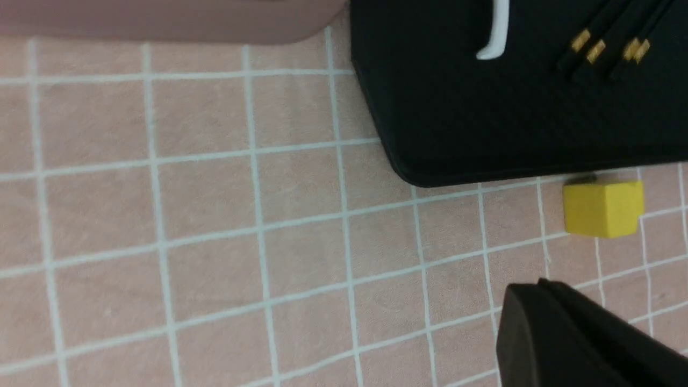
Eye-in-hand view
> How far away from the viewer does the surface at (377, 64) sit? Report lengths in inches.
That's 11 inches.
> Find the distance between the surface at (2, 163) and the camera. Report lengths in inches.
Estimated at 8 inches.
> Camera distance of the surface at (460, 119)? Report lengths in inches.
That's 12 inches.
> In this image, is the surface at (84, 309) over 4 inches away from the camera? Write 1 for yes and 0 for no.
1
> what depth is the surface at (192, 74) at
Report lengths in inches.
It's 10 inches away.
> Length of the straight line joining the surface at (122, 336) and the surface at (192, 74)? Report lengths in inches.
~5 inches
